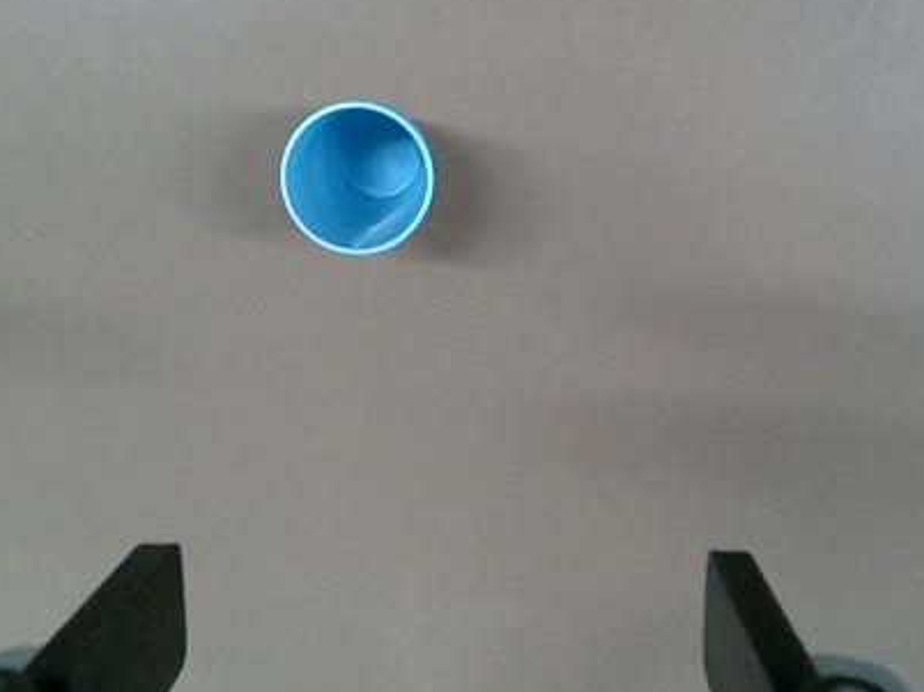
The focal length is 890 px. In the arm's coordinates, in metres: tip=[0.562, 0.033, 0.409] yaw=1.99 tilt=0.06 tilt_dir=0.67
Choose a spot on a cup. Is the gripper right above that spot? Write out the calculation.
Cup: at (357, 175)
Spot straight below the gripper: (478, 227)
Gap right in the picture ≈ -0.074 m
Gap up in the picture ≈ 0.034 m
Picture right, in the arm's axes = (cos(yaw), sin(yaw)) = (cos(1.99), sin(1.99)) = (-0.407, 0.913)
Picture up, in the arm's axes = (-sin(yaw), cos(yaw)) = (-0.913, -0.407)
Move = gap right * picture right + gap up * picture up = -0.074 * (-0.407, 0.913) + 0.034 * (-0.913, -0.407) = (-0.001, -0.081) m
Goal = tip + move = (0.562, 0.033) + (-0.001, -0.081) = (0.561, -0.048) m
Distance to move = sqrt((-0.001)^2 + (-0.081)^2) = 0.081 m
Lined up (within 0.02 m)? 0.081 >= 0.02, so no
